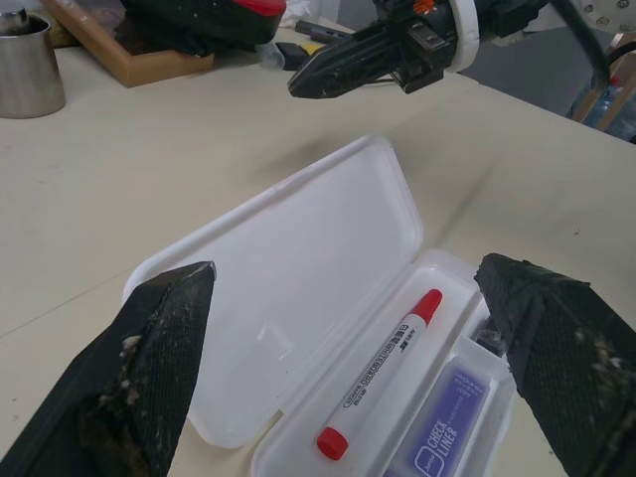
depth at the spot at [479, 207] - 371mm
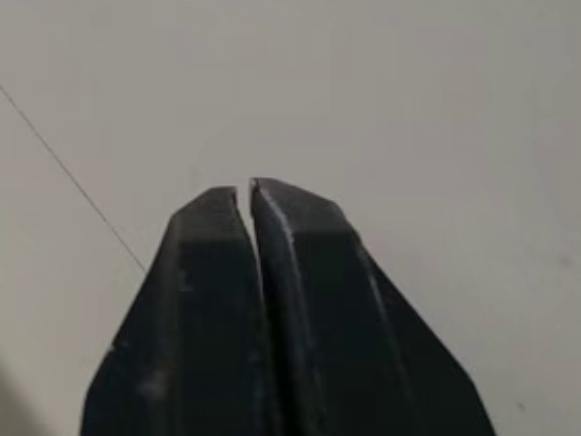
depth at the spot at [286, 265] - 77mm
